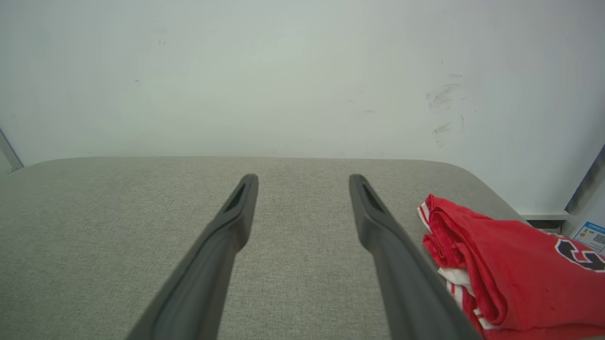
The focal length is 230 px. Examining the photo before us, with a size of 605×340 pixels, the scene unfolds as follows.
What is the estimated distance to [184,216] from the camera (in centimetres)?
34.6

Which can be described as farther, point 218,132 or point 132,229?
point 218,132

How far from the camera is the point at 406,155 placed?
2.243 feet

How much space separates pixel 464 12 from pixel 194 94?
709mm

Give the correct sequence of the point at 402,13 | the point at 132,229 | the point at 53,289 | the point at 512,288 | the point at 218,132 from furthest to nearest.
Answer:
the point at 218,132, the point at 402,13, the point at 132,229, the point at 53,289, the point at 512,288

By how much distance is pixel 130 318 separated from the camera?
0.223m

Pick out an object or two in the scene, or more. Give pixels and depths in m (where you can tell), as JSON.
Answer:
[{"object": "small label", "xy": [591, 234]}, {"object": "garment", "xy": [501, 278], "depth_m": 0.209}]

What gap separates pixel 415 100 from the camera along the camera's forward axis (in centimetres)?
61.2

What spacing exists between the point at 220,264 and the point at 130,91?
31.51 inches

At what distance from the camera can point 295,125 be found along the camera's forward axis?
0.670 meters

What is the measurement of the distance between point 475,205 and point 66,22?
41.63 inches

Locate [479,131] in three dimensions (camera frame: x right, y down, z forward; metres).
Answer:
(0.494, -0.103, 0.633)

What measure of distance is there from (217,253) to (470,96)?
0.736m

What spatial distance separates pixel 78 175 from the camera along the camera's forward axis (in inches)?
18.88

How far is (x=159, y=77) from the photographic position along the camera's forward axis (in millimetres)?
637

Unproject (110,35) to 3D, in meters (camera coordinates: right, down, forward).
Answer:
(-0.514, -0.358, 0.597)

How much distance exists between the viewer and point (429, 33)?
54.1cm

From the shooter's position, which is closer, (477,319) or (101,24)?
(477,319)
